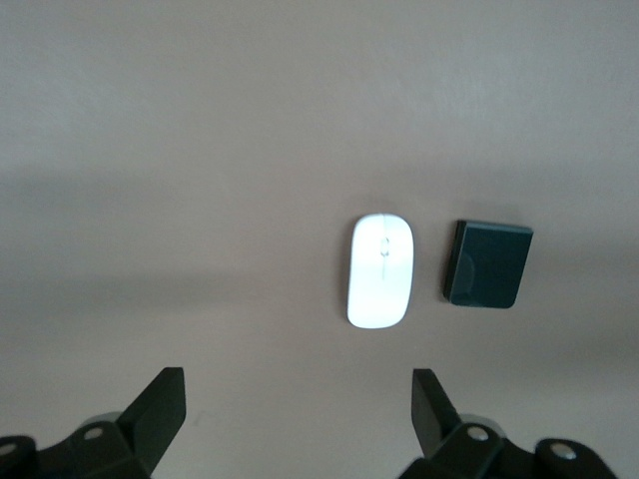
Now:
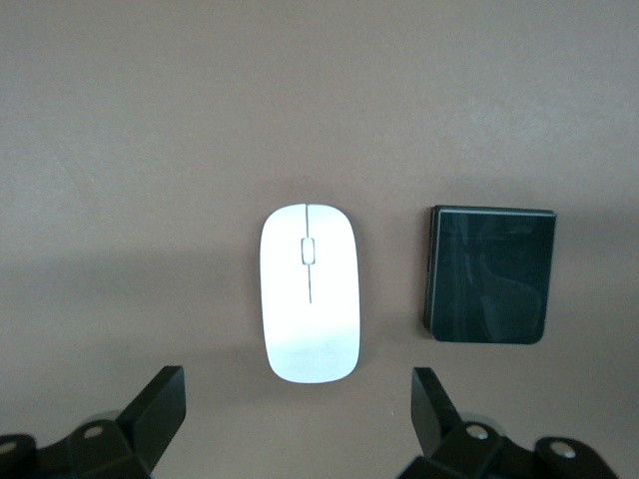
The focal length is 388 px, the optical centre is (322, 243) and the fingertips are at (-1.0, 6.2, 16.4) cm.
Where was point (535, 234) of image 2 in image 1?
[519, 244]
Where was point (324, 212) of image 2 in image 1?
[396, 221]
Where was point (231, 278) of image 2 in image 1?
[323, 258]
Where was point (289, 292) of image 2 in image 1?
[369, 273]
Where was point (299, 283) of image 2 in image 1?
[377, 268]
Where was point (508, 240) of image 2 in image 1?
[503, 247]
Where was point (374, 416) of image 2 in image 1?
[404, 349]
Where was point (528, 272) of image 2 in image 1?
[511, 268]
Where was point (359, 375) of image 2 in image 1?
[399, 324]
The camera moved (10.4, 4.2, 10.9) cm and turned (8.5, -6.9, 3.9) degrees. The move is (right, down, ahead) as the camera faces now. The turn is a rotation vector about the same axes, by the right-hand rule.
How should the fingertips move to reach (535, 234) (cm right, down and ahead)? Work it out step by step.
Match in image 1: (519, 244)
Lens distortion: small
Without the rotation = (519, 244) rotated by (-8.5, 6.9, -3.9) degrees = (586, 288)
Parallax in y = 288 - 234 = 54 px
Pixels from centre = 288 - 243 = 45 px
Depth = (focal length × move down - pixels from centre × move ahead) / parallax = (388 × 4.2 - 45 × 10.9) / 54 = (1629.6 - 490.5) / 54 = 1139.1 / 54 = 21.1 cm
Right of the camera = (x - centre x) × depth / focal length = (535 - 322) × 21.1 / 388 = 11.6 cm
Down from the camera = (y - centre y) × depth / focal length = (234 - 243) × 21.1 / 388 = -0.5 cm
From the fingertips = (right, down, depth) - fingertips = (11.6, -0.5, 21.1) - (-1.0, 6.2, 16.4) = (12.6, -6.7, 4.7) cm
Would the fingertips close on that exact spot? no
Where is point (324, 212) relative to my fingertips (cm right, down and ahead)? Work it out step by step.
Match in image 1: (396, 221)
Lens distortion: small
Without the rotation = (396, 221) rotated by (-8.5, 6.9, -3.9) degrees = (446, 272)
Parallax in x = 446 - 324 = 122 px
Pixels from centre = 446 - 322 = 124 px
Depth = (focal length × move right - pixels from centre × move ahead) / parallax = (388 × 10.4 - 124 × 10.9) / 122 = (4035.2 - 1351.6) / 122 = 2683.6 / 122 = 22.0 cm
Right of the camera = (x - centre x) × depth / focal length = (324 - 322) × 22.0 / 388 = 0.1 cm
Down from the camera = (y - centre y) × depth / focal length = (212 - 243) × 22.0 / 388 = -1.8 cm
From the fingertips = (right, down, depth) - fingertips = (0.1, -1.8, 22.0) - (-1.0, 6.2, 16.4) = (1.1, -8.0, 5.6) cm
Would the fingertips close on that exact spot? no
